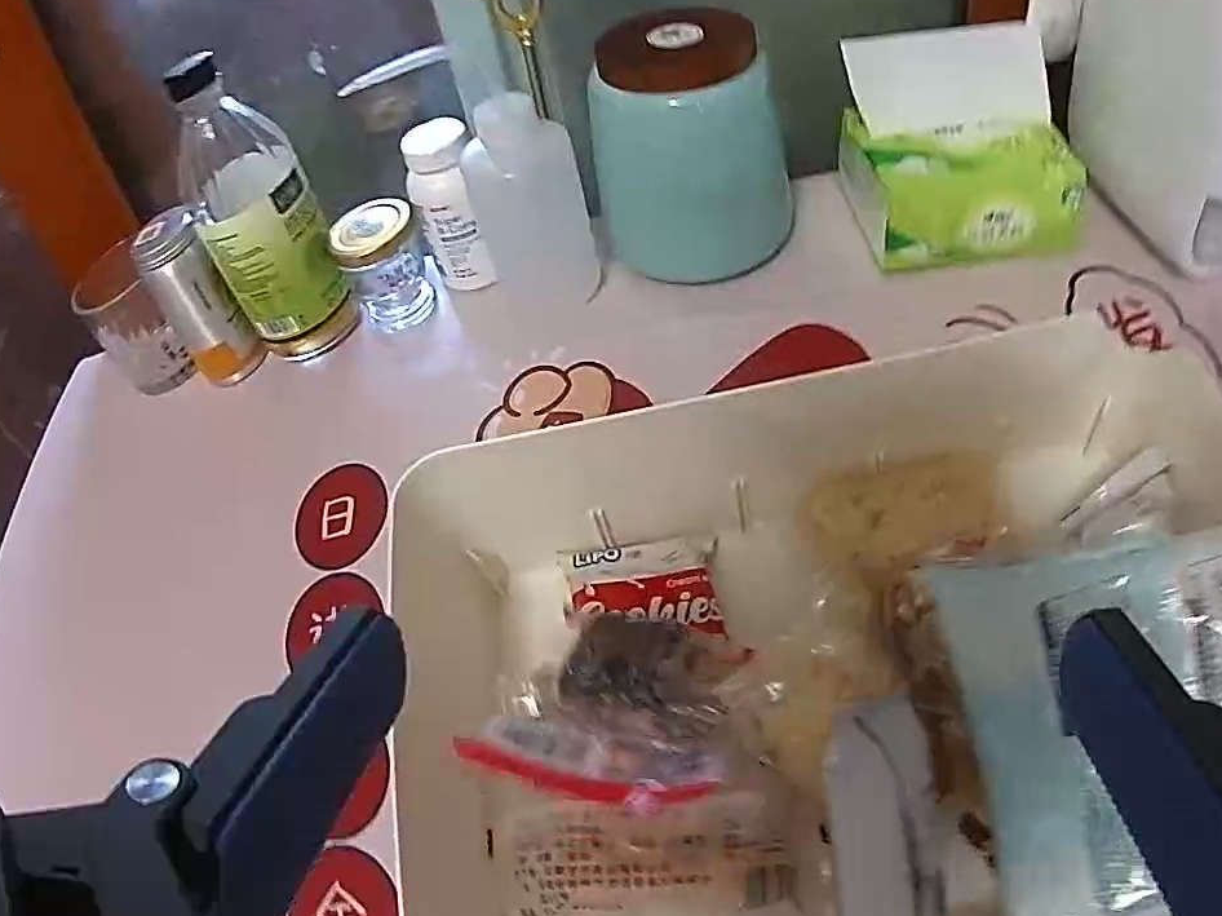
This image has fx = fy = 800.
Q1. The mint-green container: how wide?
A1. About 0.101 meters

